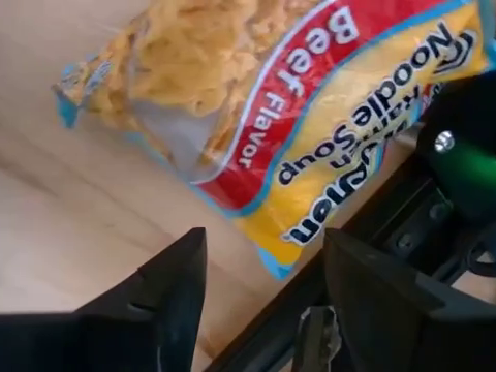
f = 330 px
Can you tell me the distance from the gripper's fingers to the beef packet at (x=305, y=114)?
About 0.042 metres.
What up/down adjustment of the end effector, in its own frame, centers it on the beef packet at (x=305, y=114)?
Up 0.041 metres.
